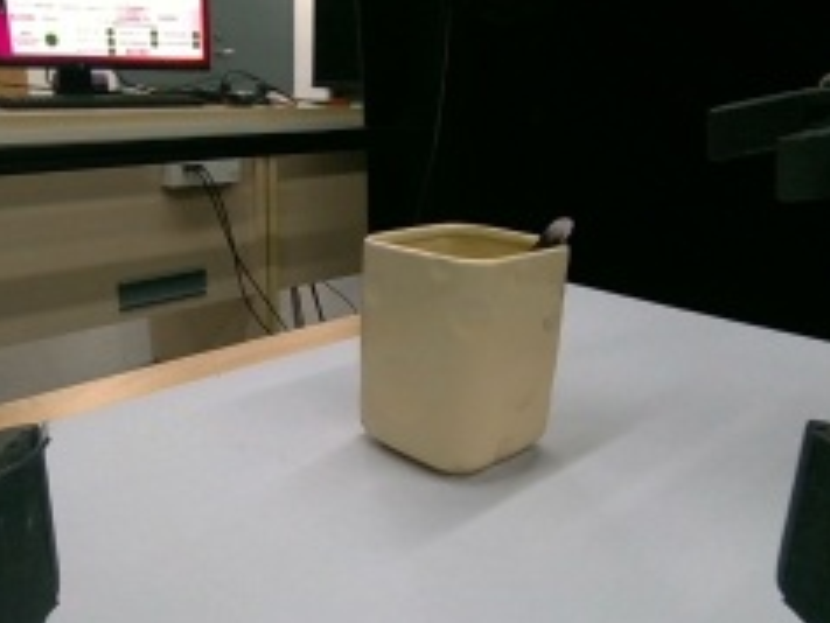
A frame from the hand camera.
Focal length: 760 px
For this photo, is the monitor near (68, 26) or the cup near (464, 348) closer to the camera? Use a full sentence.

Checking the monitor near (68, 26) against the cup near (464, 348), the one with less depth is the cup.

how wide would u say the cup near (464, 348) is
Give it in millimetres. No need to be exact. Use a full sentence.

The true width of the cup near (464, 348) is 97mm.

